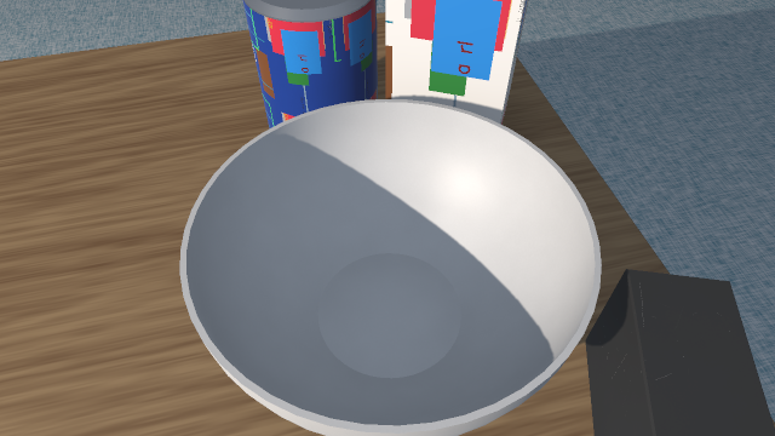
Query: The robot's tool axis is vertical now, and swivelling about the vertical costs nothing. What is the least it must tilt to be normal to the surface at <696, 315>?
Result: 0°
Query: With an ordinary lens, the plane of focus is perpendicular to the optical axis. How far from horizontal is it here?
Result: 41°
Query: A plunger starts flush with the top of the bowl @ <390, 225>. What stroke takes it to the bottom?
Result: 0.069 m
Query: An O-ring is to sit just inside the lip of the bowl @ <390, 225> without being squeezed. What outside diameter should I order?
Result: 0.170 m
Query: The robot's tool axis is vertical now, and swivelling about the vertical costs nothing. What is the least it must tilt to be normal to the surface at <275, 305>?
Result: 41°
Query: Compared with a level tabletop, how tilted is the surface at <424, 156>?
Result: 61°
